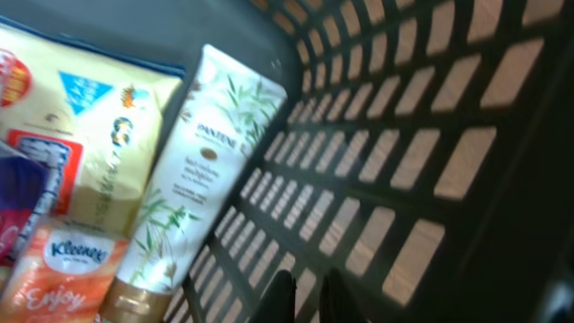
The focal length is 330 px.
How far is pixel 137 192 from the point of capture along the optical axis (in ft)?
0.773

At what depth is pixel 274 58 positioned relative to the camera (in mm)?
282

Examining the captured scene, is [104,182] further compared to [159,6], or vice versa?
[159,6]

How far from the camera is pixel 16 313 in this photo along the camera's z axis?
199mm

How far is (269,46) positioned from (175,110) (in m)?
0.096

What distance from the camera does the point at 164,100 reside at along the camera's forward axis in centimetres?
24.3

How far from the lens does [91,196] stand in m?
0.225

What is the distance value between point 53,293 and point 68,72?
0.142m

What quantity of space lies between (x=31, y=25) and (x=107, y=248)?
0.163 m

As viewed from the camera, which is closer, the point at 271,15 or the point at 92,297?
the point at 92,297

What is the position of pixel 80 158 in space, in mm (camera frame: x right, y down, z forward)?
(-137, -2, 223)

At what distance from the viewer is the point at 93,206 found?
0.226 m

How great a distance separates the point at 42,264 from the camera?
200mm

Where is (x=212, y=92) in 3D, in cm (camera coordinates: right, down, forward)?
(-5.6, -5.2, 25.1)

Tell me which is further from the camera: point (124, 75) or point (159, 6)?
point (159, 6)

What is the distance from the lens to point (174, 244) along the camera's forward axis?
0.233m

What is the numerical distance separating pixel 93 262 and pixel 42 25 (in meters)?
0.169

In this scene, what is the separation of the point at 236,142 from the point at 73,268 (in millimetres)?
133

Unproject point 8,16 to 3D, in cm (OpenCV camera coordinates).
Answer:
(-18.9, -9.9, 23.3)

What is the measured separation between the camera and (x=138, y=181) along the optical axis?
9.27 inches

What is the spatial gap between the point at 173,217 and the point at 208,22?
0.521 feet
